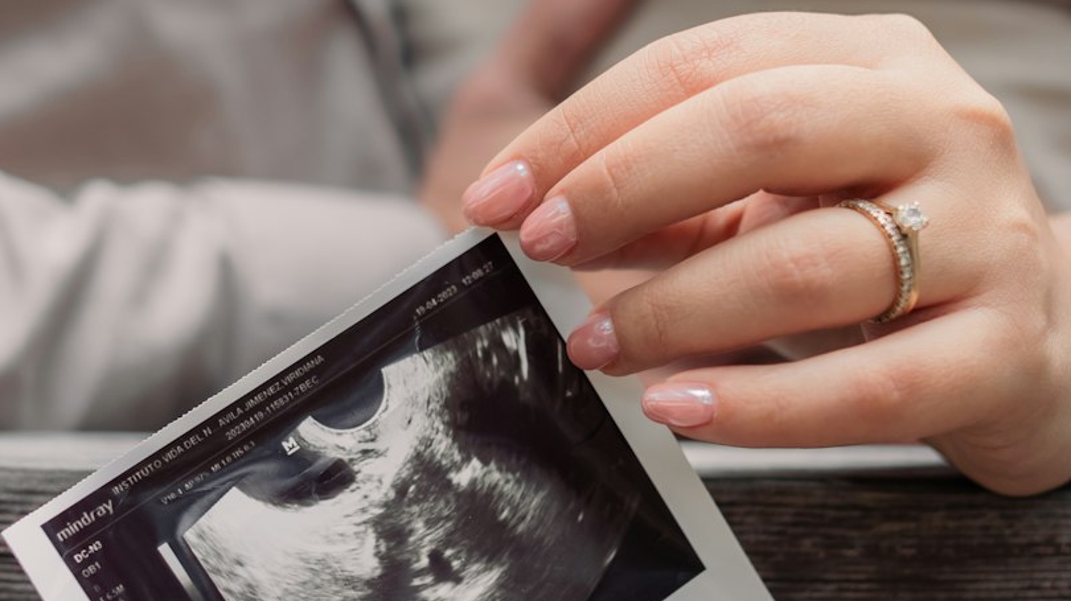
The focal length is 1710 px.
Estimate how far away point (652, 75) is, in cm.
30.2
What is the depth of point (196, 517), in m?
0.31
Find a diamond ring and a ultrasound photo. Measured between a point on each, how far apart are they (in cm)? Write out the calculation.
Diamond ring: at (901, 248), depth ≈ 29.5 cm
Ultrasound photo: at (394, 595), depth ≈ 31.4 cm
Gap across the image ≈ 10.7 cm
Depth gap = 31.4 − 29.5 = 1.9 cm
Distance = √(gap across the image² + depth gap²) = √(10.7² + 1.9²) = 10.9 cm
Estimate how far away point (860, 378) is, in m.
0.29
